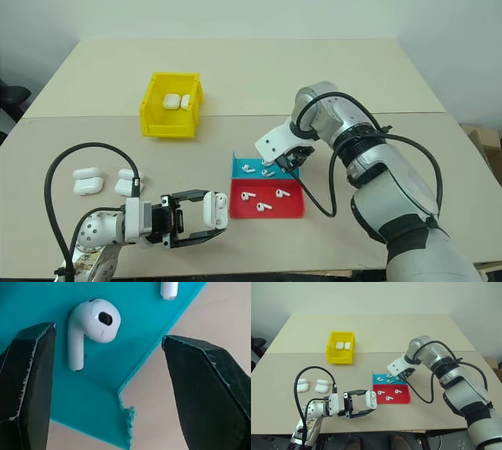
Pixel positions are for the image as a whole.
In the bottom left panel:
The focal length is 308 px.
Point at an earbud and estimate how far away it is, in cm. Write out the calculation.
Location: (91, 327)
Opposite edges: (68, 348), (113, 305)
Size in the image = √((113 − 68)² + (348 − 305)²) = 62 px
Real size ≈ 2.5 cm
Distance = focal length × real size ÷ size in the image = 308 × 2.5 ÷ 62 = 12.4 cm
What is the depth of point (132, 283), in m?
0.120
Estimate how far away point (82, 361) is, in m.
0.125
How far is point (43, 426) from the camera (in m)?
0.077
